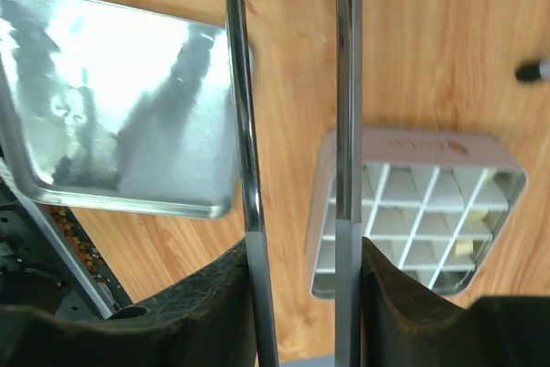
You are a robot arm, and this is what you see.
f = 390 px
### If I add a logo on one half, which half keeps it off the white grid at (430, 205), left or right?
Left

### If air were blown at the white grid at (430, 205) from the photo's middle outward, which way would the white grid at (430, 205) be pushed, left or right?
Right

